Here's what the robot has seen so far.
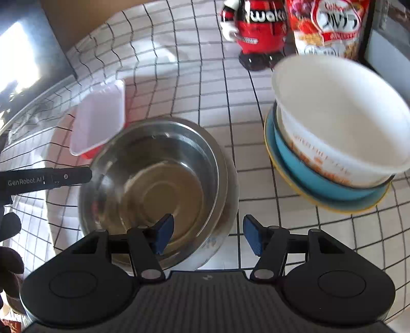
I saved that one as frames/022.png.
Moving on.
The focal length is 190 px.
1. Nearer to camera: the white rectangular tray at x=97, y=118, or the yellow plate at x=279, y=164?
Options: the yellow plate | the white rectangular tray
the yellow plate
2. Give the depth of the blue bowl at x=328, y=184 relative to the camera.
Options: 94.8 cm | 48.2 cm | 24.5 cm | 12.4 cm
12.4 cm
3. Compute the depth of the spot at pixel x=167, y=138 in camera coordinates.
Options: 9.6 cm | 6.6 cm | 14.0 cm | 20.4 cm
20.4 cm
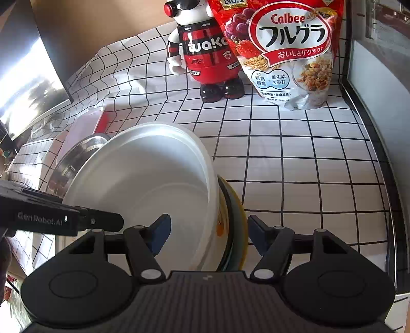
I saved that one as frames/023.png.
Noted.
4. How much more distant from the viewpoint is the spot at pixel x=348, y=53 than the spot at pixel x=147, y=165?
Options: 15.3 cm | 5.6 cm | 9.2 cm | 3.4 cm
5.6 cm
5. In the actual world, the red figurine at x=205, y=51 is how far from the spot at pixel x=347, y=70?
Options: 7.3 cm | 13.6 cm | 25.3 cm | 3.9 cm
25.3 cm
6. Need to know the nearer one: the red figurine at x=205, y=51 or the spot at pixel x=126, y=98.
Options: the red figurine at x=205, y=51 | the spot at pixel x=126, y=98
the red figurine at x=205, y=51
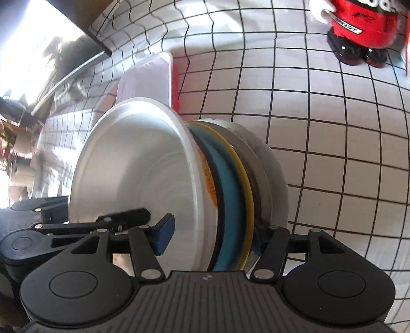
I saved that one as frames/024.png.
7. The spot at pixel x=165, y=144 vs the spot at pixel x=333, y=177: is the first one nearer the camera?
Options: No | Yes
Yes
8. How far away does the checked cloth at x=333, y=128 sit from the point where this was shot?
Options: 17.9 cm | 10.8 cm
17.9 cm
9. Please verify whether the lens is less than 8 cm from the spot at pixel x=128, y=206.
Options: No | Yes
No
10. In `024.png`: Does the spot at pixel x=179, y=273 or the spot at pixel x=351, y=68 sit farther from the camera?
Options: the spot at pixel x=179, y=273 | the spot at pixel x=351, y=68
the spot at pixel x=351, y=68
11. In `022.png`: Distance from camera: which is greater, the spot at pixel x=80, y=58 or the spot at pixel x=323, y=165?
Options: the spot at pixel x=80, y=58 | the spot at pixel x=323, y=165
the spot at pixel x=80, y=58
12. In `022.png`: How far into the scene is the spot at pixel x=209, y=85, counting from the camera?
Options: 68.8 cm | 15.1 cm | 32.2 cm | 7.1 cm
32.2 cm
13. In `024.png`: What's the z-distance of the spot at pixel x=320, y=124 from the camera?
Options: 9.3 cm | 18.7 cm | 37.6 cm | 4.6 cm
18.7 cm
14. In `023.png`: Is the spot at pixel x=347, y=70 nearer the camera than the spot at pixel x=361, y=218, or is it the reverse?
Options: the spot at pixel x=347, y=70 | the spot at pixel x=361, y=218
the spot at pixel x=361, y=218
